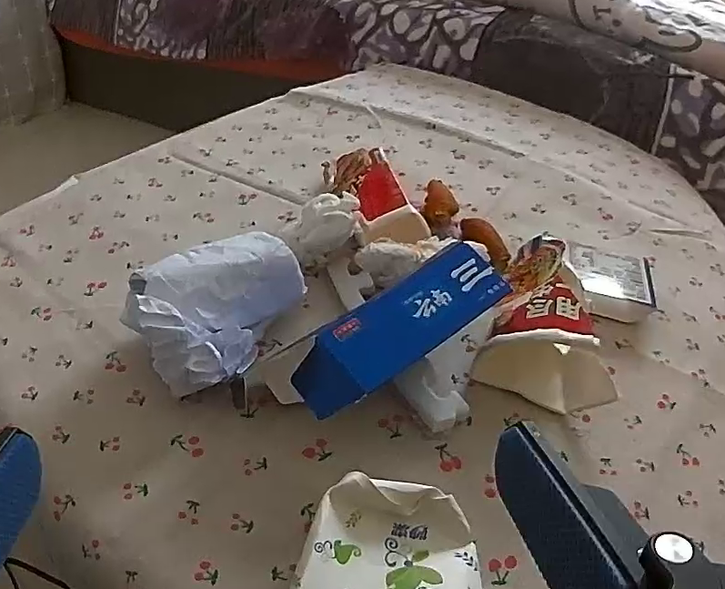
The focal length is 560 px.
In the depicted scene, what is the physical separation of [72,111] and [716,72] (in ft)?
4.63

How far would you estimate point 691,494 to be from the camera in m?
0.26

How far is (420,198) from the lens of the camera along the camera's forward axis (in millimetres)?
466

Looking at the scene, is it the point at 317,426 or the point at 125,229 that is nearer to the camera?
the point at 317,426

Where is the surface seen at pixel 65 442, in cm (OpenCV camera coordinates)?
(-15.2, 7.9, 25.6)

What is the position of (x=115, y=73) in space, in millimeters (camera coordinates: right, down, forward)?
(-565, -524, 1153)

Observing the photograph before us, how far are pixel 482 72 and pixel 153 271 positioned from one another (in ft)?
1.88

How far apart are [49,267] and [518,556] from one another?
0.36 meters

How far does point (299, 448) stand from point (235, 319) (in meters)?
0.08

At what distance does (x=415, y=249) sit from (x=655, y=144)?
1.469 ft

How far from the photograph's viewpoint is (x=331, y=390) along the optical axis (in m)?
0.26

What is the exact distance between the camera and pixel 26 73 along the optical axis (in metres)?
1.16

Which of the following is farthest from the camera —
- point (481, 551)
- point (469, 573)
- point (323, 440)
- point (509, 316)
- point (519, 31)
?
point (519, 31)

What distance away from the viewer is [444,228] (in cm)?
41.5

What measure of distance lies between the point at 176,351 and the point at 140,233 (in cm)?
17.7

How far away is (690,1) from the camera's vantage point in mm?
1199

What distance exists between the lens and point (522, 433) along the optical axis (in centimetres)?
10.6

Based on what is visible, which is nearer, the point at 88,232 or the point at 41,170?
the point at 88,232

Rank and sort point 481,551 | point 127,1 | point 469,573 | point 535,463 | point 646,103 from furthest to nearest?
point 127,1 → point 646,103 → point 481,551 → point 469,573 → point 535,463

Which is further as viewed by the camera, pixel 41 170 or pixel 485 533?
pixel 41 170

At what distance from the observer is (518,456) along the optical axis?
0.348 ft

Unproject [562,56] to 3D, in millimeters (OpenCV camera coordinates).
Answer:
(269, -299, 648)

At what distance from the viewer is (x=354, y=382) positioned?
0.25 m
